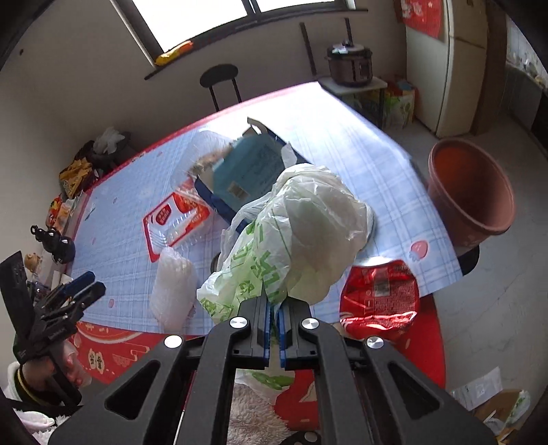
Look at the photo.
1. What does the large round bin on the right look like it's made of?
Plastic
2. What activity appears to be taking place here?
Picking up or sorting packaging waste
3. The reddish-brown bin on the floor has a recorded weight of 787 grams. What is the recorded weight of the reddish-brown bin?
The bin's recorded weight is 787 grams.
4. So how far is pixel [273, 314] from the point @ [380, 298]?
Around 0.162 meters
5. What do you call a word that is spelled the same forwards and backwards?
A palindrome
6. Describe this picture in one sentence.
A black gripper holds a crumpled white and green plastic bag above a table with a checked cloth and assorted packaging, in a room with a large reddish-brown bin and a stool.
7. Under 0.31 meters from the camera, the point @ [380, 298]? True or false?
True
